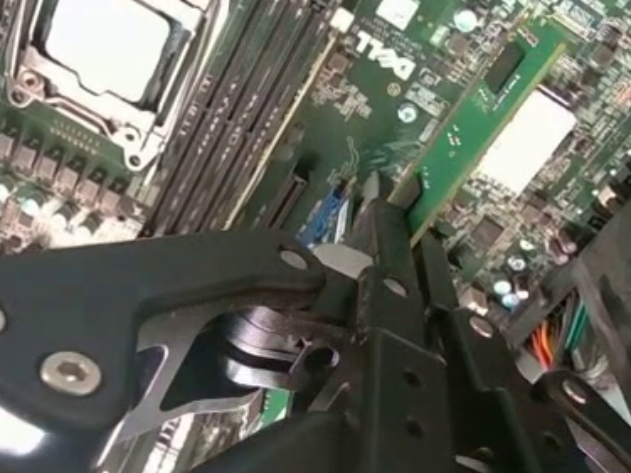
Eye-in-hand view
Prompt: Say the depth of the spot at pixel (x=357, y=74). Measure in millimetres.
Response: 281

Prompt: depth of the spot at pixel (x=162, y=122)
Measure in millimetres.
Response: 301

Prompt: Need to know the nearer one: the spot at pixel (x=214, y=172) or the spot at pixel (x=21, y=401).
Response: spot at pixel (x=21, y=401)

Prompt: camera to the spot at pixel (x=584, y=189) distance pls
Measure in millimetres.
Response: 291

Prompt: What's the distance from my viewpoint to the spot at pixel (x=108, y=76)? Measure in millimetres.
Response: 287

